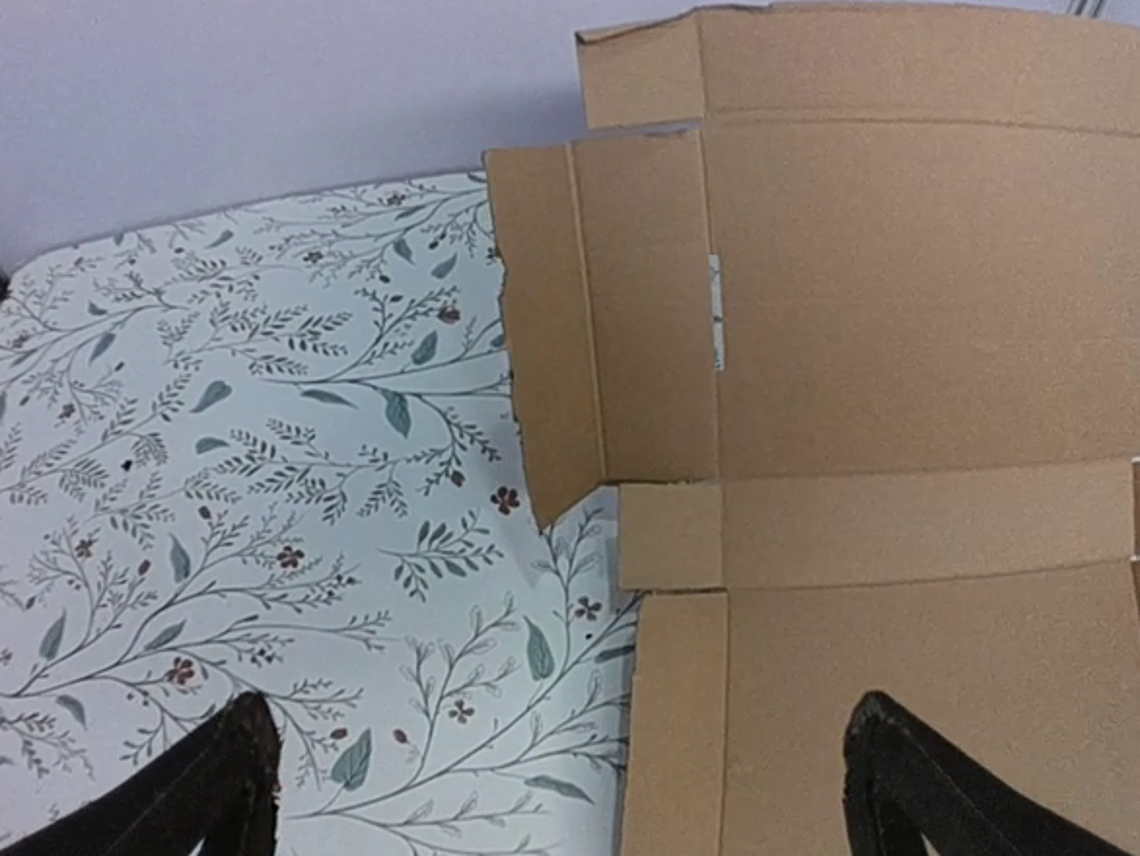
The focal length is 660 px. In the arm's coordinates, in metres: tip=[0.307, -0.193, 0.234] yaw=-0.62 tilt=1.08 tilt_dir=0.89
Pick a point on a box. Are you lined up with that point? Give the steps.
Box: at (858, 374)
Spot straight below the gripper: (504, 802)
Offset right in the picture ≈ 0.159 m
Offset up in the picture ≈ 0.179 m
Picture right, in the arm's axes = (cos(yaw), sin(yaw)) = (cos(-0.62), sin(-0.62)) = (0.814, -0.581)
Picture up, in the arm's axes = (-sin(yaw), cos(yaw)) = (0.581, 0.814)
Move = offset right × picture right + offset up × picture up = 0.159 × (0.814, -0.581) + 0.179 × (0.581, 0.814) = (0.233, 0.053) m
Goal = tip + move = (0.307, -0.193) + (0.233, 0.053) = (0.540, -0.140) m
Length of the move = √(0.233² + 0.053²) = 0.239 m
Lined up (within 0.02 m)? 0.239 ≥ 0.02, so no
